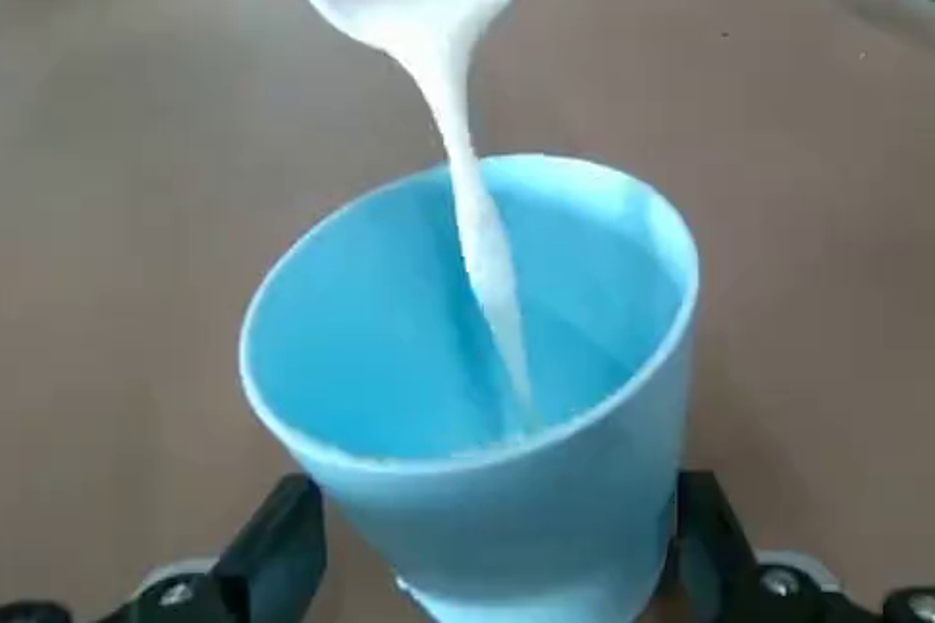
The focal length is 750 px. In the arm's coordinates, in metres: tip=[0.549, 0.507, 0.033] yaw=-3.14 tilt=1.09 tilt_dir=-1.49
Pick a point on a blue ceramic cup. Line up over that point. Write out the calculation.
Blue ceramic cup: at (484, 419)
Going straight down, the gripper lands at: (527, 561)
Error right in the image ~ -0.007 m
Error up in the image ~ 0.024 m
Image right, in the arm's axes = (cos(yaw), sin(yaw)) = (cos(-3.14), sin(-3.14)) = (-1.000, -0.002)
Image up, in the arm's axes = (-sin(yaw), cos(yaw)) = (0.002, -1.000)
Move = error right * image right + error up * image up = -0.007 * (-1.000, -0.002) + 0.024 * (0.002, -1.000) = (0.007, -0.024) m
Target = tip + move = (0.549, 0.507) + (0.007, -0.024) = (0.556, 0.483) m
Distance to move = sqrt(0.007**2 + (-0.024)**2) = 0.025 m
Already lined up (within 0.02 m)? 0.025 >= 0.02, so no
